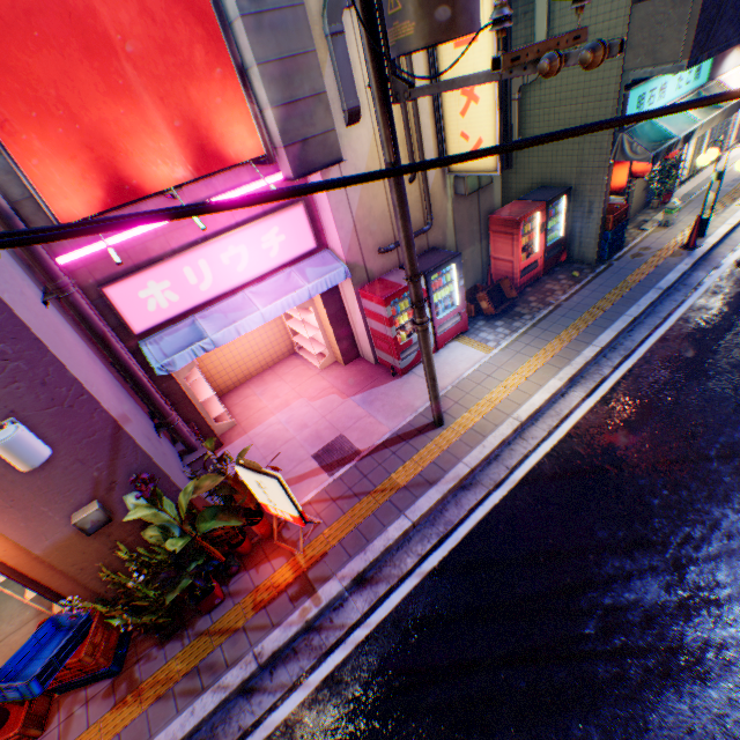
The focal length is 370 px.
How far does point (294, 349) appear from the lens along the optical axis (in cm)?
1062

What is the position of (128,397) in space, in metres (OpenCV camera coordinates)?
(-3.86, 0.44, 5.93)

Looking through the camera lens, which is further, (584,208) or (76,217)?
(584,208)

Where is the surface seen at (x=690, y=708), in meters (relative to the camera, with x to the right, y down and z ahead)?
(3.30, 3.48, 3.80)

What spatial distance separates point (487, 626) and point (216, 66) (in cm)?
821

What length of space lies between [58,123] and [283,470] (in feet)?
19.8

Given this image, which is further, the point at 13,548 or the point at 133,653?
the point at 133,653

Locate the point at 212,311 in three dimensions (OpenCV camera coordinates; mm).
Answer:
(-2886, -1068, 6766)

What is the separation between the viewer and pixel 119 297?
19.3 feet

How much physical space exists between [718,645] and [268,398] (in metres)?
8.54

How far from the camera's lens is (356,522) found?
607 cm

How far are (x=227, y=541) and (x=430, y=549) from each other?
10.5ft

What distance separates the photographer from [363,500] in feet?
20.8

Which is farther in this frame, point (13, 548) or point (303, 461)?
point (303, 461)

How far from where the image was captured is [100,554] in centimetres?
495

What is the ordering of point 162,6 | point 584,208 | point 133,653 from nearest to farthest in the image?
point 162,6 < point 133,653 < point 584,208

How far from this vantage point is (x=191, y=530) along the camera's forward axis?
16.8ft

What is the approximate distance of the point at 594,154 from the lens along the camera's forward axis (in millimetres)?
9078

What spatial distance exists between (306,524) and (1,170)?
649 centimetres

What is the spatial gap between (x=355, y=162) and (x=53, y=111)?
4.41 m

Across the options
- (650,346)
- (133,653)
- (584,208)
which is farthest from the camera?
(584,208)

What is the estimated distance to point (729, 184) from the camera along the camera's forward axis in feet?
40.8

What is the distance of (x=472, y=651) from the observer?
15.0 ft
